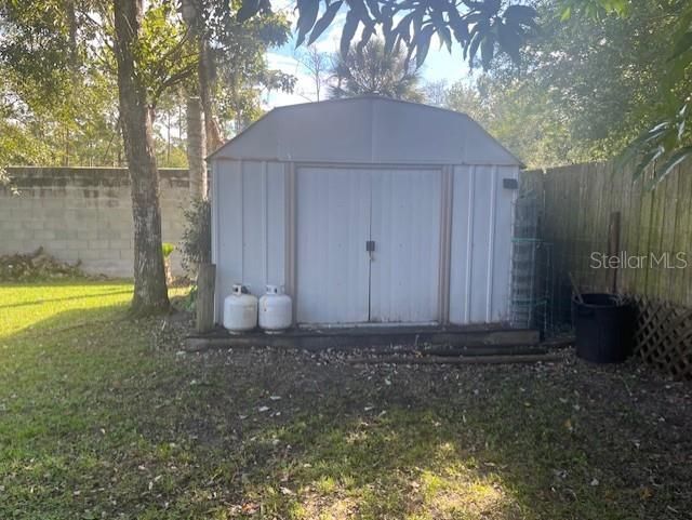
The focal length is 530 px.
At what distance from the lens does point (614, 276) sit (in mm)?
5258

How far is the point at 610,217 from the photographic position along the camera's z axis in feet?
17.6

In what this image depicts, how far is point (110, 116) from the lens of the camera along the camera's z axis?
1362cm

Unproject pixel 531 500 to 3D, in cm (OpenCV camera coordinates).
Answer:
(92, 119, 261)

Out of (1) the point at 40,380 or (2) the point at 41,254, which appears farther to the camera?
(2) the point at 41,254

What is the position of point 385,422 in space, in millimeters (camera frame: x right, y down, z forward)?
(265, 1090, 3527)

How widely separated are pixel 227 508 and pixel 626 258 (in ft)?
14.4

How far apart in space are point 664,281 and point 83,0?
23.3 ft

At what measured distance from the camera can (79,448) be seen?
3115 millimetres

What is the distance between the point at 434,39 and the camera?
2.21 m

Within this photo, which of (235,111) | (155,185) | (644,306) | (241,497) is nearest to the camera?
(241,497)

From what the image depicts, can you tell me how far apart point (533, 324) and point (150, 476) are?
453cm

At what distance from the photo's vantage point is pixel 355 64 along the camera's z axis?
1078 cm

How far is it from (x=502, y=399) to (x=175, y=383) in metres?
2.57

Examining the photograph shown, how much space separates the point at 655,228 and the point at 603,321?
0.95m

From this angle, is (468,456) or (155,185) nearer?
(468,456)

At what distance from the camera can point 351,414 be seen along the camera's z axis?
12.0 feet

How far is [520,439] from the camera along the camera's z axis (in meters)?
3.28

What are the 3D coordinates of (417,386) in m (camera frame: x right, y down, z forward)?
(0.58, 1.02, 4.24)

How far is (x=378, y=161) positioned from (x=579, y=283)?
104 inches

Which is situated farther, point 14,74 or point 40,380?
point 14,74

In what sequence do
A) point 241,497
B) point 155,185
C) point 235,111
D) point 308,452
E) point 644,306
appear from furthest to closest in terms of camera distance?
1. point 235,111
2. point 155,185
3. point 644,306
4. point 308,452
5. point 241,497

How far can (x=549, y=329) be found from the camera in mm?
6160
